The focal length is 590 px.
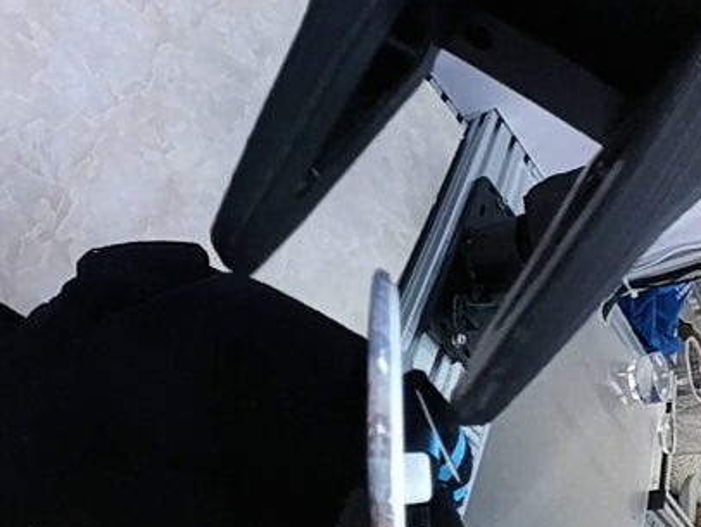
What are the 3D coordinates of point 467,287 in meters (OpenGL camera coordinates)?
(0.100, -0.021, -0.515)

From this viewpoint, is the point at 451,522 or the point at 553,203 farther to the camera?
the point at 553,203

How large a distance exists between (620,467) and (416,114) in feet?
1.619

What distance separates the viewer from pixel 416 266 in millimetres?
496

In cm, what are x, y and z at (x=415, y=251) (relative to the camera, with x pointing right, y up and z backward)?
(5.4, 1.0, -50.9)

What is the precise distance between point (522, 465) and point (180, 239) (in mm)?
373

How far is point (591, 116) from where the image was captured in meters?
0.120

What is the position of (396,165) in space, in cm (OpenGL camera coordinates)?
(3.9, 8.4, -51.1)

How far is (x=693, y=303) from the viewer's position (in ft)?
3.800

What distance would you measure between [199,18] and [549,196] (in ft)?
0.967

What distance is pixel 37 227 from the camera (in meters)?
0.287

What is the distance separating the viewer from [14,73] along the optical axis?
0.954ft

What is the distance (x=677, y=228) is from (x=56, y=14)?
2.267 ft

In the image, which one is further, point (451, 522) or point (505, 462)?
point (505, 462)

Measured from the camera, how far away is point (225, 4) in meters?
0.415

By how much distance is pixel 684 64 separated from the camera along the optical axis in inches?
2.82

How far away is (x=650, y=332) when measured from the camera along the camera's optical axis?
77.6cm

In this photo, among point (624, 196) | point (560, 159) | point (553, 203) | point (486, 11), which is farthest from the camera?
point (560, 159)

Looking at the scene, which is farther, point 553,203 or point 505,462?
point 505,462

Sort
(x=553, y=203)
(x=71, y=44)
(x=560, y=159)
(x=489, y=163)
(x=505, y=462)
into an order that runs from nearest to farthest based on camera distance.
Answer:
(x=71, y=44)
(x=553, y=203)
(x=505, y=462)
(x=489, y=163)
(x=560, y=159)

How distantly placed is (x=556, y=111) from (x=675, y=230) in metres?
0.651

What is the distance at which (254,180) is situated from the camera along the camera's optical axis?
82 mm

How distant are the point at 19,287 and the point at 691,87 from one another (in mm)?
296
